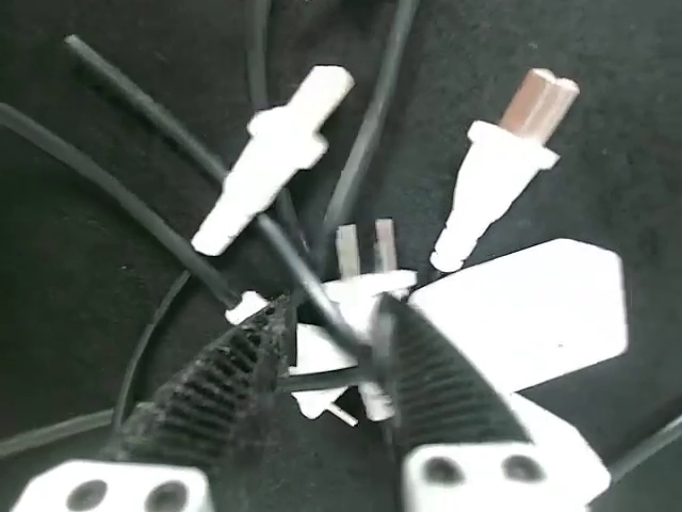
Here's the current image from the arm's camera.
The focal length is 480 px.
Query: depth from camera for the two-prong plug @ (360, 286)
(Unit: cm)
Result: Roughly 13.5 centimetres from the viewpoint.
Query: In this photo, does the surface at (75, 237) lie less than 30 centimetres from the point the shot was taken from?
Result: Yes
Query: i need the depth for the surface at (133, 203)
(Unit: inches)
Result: Its depth is about 5.1 inches.
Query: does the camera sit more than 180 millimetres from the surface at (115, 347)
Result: No
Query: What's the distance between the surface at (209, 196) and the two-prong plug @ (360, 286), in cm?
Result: Somewhere around 4.8 centimetres.
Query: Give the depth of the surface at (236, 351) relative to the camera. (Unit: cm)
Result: Approximately 10.7 centimetres.
